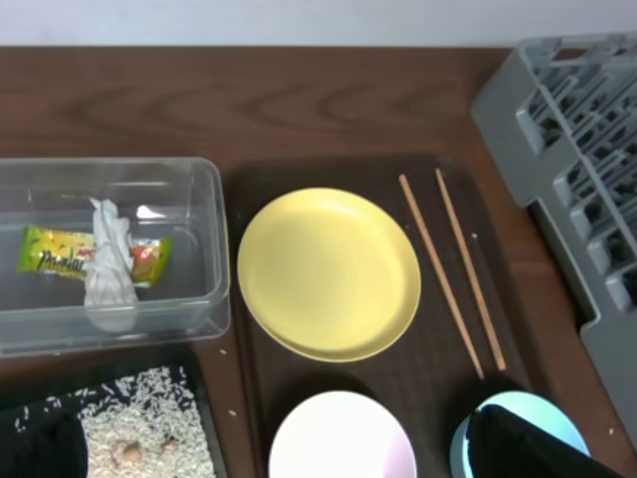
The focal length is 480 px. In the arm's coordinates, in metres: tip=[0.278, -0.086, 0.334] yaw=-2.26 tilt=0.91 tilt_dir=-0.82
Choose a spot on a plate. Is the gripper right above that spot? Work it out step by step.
Plate: at (326, 256)
Where the gripper would land: (203, 474)
Offset right in the image ≈ 0.112 m
Offset up in the image ≈ 0.208 m
Image right, in the arm's axes = (cos(yaw), sin(yaw)) = (cos(-2.26), sin(-2.26)) = (-0.636, -0.772)
Image up, in the arm's axes = (-sin(yaw), cos(yaw)) = (0.772, -0.636)
Move = offset right * image right + offset up * image up = 0.112 * (-0.636, -0.772) + 0.208 * (0.772, -0.636) = (0.089, -0.219) m
Target = tip + move = (0.278, -0.086) + (0.089, -0.219) = (0.367, -0.305) m
Distance to move = sqrt(0.089^2 + (-0.219)^2) = 0.236 m
Lined up (within 0.02 m)? 0.236 >= 0.02, so no
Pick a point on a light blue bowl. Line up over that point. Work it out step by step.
Light blue bowl: at (541, 408)
Where the gripper would land: (203, 474)
Offset right in the image ≈ 0.294 m
Offset up in the image ≈ 0.055 m
Image right, in the arm's axes = (cos(yaw), sin(yaw)) = (cos(-2.26), sin(-2.26)) = (-0.636, -0.772)
Image up, in the arm's axes = (-sin(yaw), cos(yaw)) = (0.772, -0.636)
Move = offset right * image right + offset up * image up = 0.294 * (-0.636, -0.772) + 0.055 * (0.772, -0.636) = (-0.145, -0.262) m
Target = tip + move = (0.278, -0.086) + (-0.145, -0.262) = (0.133, -0.348) m
Distance to move = sqrt((-0.145)^2 + (-0.262)^2) = 0.299 m
Lined up before the move (within 0.02 m)? 0.299 >= 0.02, so no
